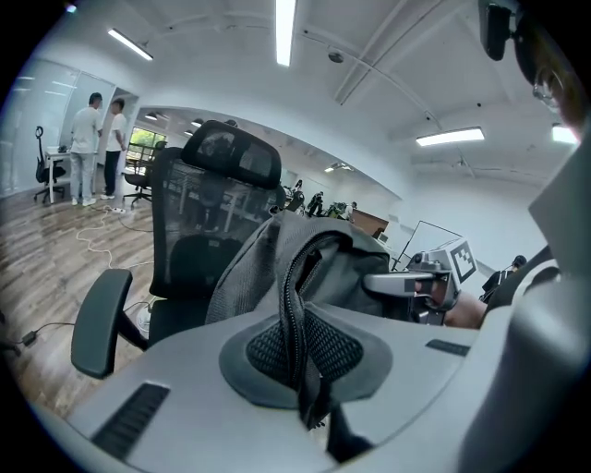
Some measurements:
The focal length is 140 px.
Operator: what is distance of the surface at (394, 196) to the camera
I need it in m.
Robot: 3.48 m
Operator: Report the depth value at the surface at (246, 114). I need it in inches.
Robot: 92 in
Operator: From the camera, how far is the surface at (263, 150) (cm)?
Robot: 47 cm
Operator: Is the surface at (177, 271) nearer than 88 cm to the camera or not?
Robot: yes
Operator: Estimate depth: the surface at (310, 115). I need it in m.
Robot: 2.46 m
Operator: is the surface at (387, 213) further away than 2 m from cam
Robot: yes
